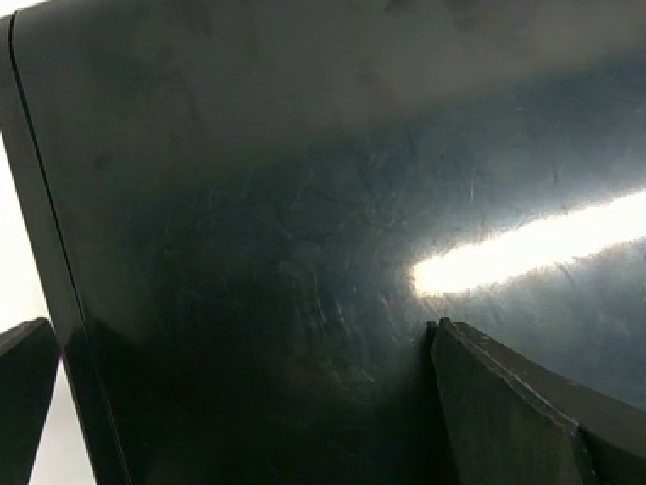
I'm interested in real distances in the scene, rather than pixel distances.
d(the spot at (99, 457), the spot at (519, 146)) ... 12.6 cm
depth reading for the spot at (99, 457) ... 15.6 cm
direct distance the spot at (611, 92)–the spot at (273, 104) ... 8.1 cm
the spot at (519, 146) camera distance ... 16.3 cm
distance camera to the spot at (473, 453) ... 12.6 cm
the spot at (511, 168) depth (from camera) ... 16.2 cm
depth at the spot at (611, 92) ... 16.5 cm
